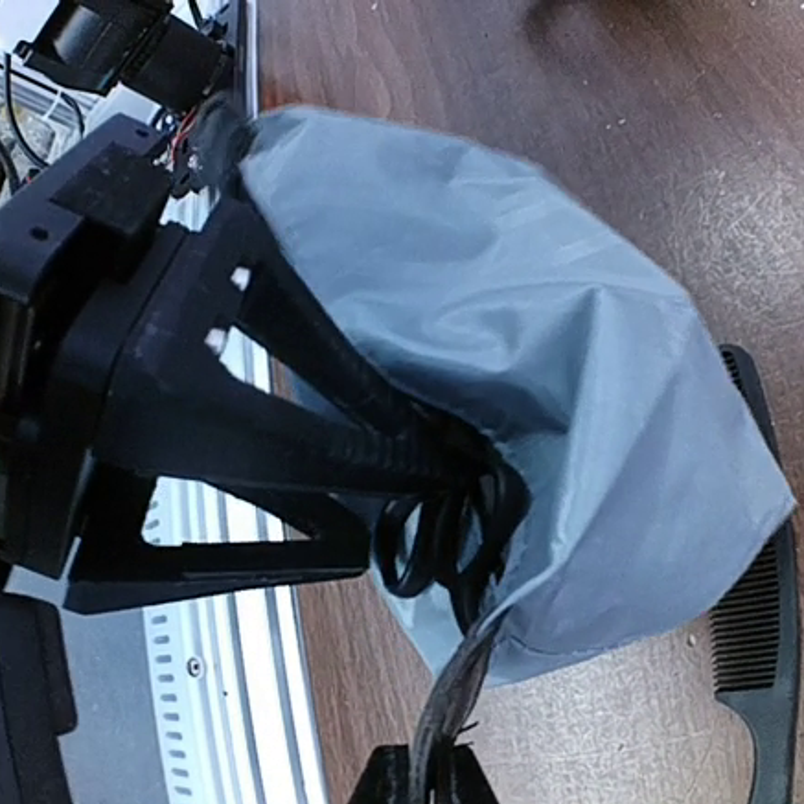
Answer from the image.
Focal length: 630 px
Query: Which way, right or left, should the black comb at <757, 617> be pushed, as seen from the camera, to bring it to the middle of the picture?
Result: Left.
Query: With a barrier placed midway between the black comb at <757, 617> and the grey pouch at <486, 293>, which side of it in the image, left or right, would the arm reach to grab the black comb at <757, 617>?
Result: Right.
